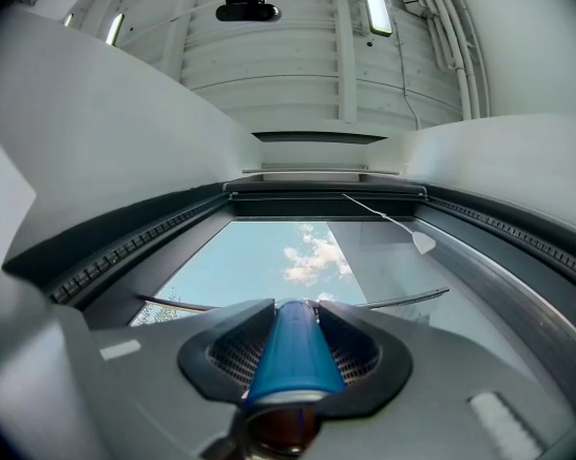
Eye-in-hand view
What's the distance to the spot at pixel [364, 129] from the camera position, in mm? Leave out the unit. 1062
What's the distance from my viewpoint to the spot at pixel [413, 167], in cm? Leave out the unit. 55.5
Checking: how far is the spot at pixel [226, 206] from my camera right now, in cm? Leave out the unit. 44.6
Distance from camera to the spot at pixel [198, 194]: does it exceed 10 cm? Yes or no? Yes.
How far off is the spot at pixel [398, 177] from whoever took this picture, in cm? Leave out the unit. 65.0
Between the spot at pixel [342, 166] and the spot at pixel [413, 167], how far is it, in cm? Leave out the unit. 57.4
